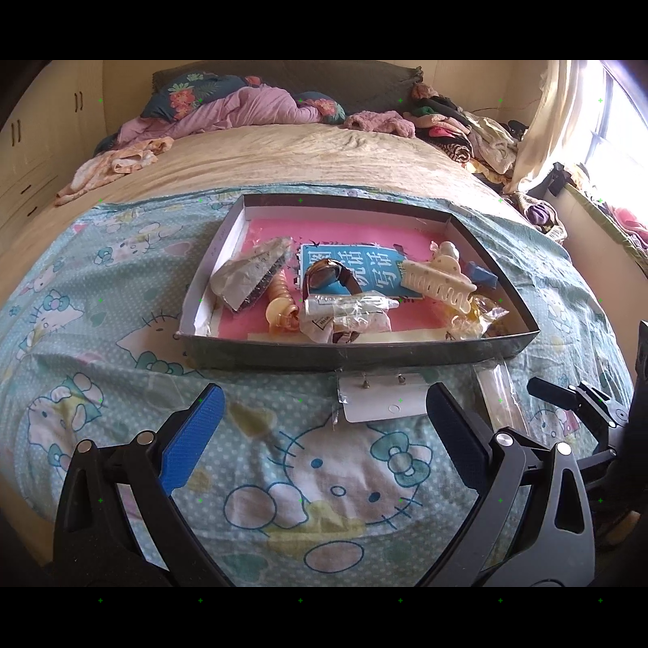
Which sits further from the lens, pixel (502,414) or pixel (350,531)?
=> Pixel (502,414)
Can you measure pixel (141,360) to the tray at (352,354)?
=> 0.160 metres
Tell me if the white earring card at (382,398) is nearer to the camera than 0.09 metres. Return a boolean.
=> False
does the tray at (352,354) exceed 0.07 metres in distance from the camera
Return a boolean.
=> True
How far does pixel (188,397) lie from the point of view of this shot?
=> 0.143 metres
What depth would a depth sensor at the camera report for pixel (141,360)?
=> 0.154 metres
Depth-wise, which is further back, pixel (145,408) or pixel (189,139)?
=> Pixel (189,139)
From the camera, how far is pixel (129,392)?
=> 0.136 metres
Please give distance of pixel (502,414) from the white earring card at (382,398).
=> 0.108 metres
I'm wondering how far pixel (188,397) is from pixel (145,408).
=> 0.039 metres
